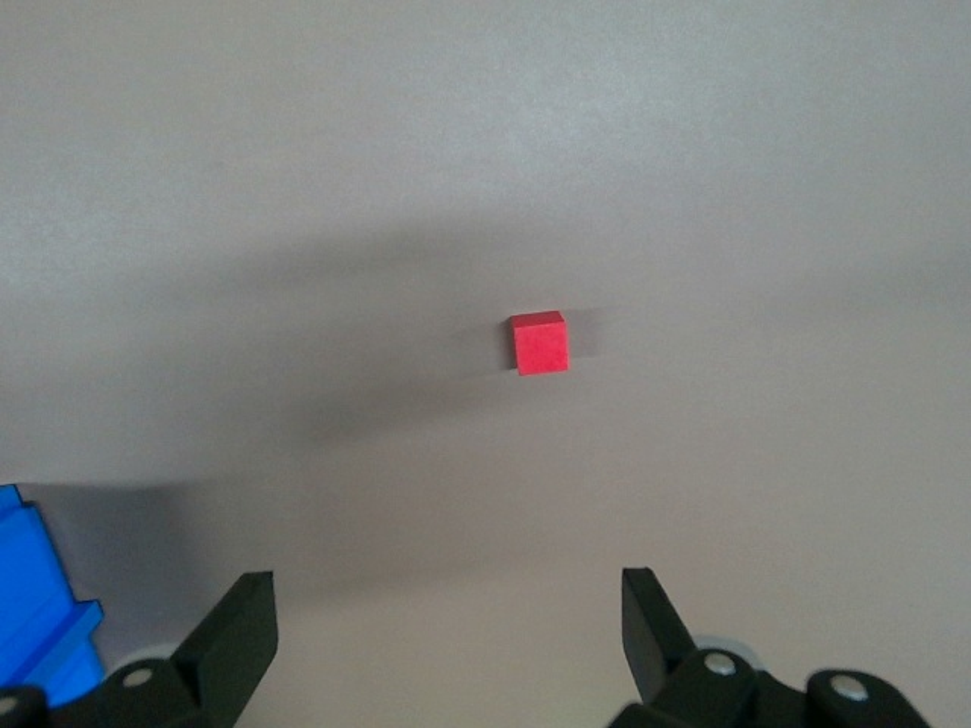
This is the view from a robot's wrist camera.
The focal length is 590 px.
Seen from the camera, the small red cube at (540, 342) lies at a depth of 0.400 m.
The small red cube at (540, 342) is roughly 0.036 m across.
